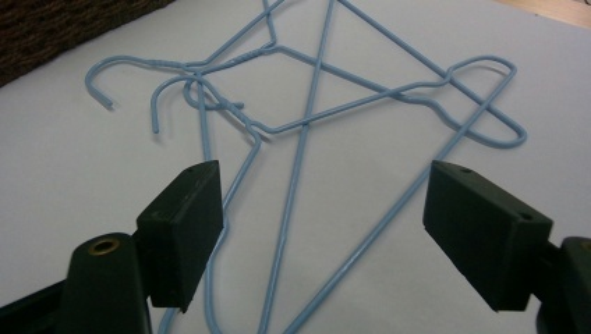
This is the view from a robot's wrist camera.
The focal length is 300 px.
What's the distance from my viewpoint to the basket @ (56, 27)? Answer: 26.7cm
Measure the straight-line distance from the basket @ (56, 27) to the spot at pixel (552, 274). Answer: 36.6cm
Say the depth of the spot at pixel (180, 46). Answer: 29.0cm
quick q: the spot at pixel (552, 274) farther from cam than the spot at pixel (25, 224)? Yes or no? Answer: no
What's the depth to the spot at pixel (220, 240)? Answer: 18.8cm
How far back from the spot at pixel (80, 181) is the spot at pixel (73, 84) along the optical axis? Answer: 5.2cm
